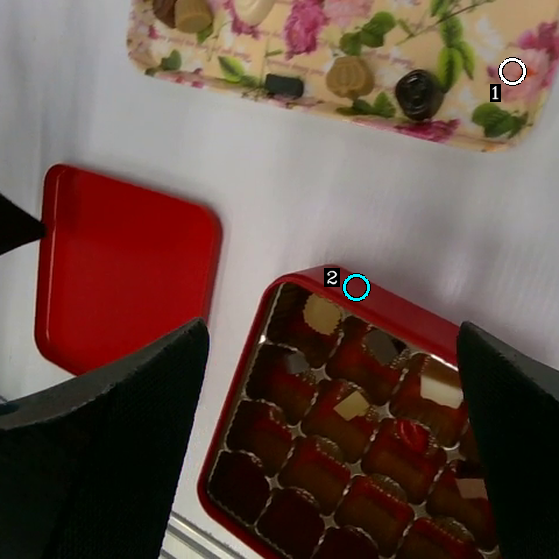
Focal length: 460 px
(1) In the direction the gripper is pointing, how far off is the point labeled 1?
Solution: Approx. 16.7 cm.
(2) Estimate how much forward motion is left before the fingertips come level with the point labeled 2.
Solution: Approximately 9.3 cm.
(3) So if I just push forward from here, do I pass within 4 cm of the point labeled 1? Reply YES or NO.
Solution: NO
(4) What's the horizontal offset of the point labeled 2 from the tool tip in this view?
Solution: Approximately 1.3 cm to the right.
